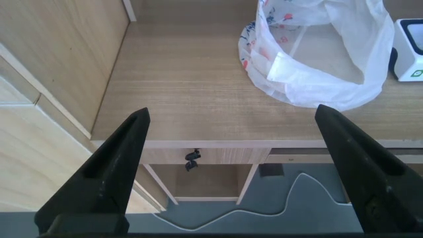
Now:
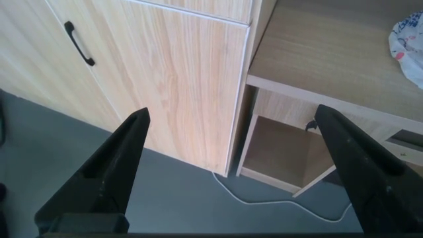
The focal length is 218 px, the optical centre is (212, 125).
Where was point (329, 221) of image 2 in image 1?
[276, 215]
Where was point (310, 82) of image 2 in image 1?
[162, 128]
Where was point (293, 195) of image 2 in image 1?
[236, 203]
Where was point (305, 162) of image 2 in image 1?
[236, 169]
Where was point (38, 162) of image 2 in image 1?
out of view
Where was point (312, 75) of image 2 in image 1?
[165, 117]
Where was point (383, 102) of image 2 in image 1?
[242, 127]
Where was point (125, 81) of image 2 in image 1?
out of view
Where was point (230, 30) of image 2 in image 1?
[17, 113]
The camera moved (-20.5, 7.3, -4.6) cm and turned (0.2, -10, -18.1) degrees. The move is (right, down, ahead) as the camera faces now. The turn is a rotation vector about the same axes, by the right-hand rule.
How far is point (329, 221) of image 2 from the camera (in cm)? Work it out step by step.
Same point in image 1: (276, 215)
Lens distortion: small
Corrected for the turn = (276, 215) rotated by (-0.2, 10, 18.1) degrees = (285, 244)
Parallax in x = 285 - 329 = -44 px
Pixels from centre = 285 - 212 = 73 px
Depth = (focal length × move right - pixels from centre × move ahead) / parallax = (218 × (-20.5) - 73 × (-4.6)) / (-44) = (-4469 - (-335.8)) / (-44) = -4133.2 / (-44) = 93.9 cm
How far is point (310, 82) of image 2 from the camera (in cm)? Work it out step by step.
Same point in image 1: (162, 128)
Lens distortion: small
Corrected for the turn = (162, 128) rotated by (-0.2, 10, 18.1) degrees = (202, 119)
Parallax in x = 202 - 310 = -108 px
Pixels from centre = 202 - 212 = -10 px
Depth = (focal length × move right - pixels from centre × move ahead) / parallax = (218 × (-20.5) - (-10) × (-4.6)) / (-108) = (-4469 - 46) / (-108) = -4515 / (-108) = 41.8 cm
